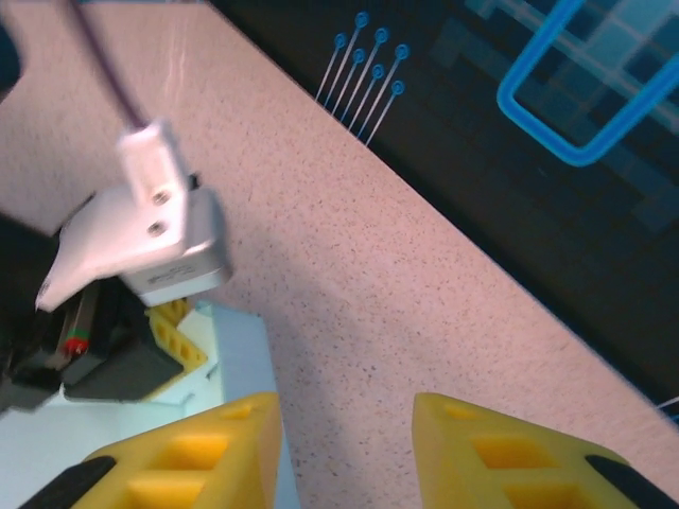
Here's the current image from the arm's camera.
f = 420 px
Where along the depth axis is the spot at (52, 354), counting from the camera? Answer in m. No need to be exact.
0.16 m
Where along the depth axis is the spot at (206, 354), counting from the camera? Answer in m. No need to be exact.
0.23 m
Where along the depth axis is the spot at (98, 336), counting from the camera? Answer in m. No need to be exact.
0.17 m
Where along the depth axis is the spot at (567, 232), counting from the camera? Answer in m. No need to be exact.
0.49 m
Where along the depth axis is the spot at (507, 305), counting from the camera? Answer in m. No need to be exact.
0.49 m
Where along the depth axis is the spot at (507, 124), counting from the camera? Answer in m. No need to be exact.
0.48 m
